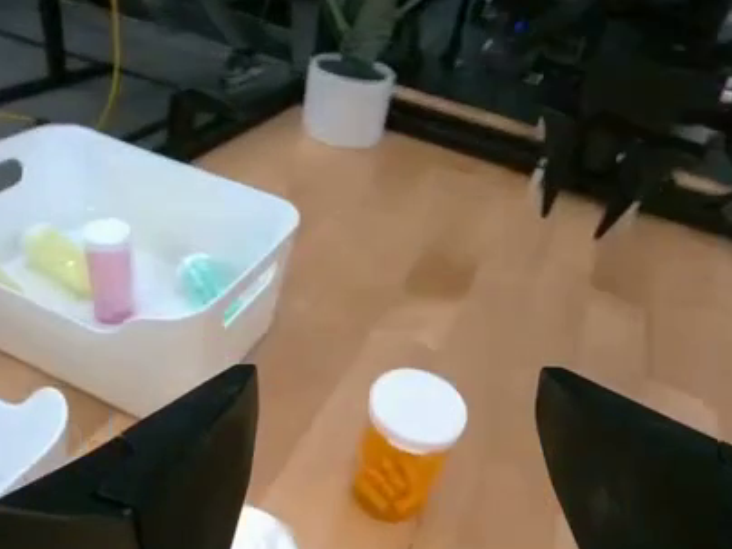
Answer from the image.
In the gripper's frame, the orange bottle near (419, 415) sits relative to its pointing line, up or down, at 0.08m down.
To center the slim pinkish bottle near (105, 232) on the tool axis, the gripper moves 0.14m left and 0.02m down.
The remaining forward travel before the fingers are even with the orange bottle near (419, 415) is 0.13m.
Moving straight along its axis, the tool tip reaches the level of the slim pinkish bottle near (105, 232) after 0.22m.
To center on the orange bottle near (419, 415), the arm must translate right.
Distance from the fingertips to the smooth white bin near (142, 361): 0.20m.
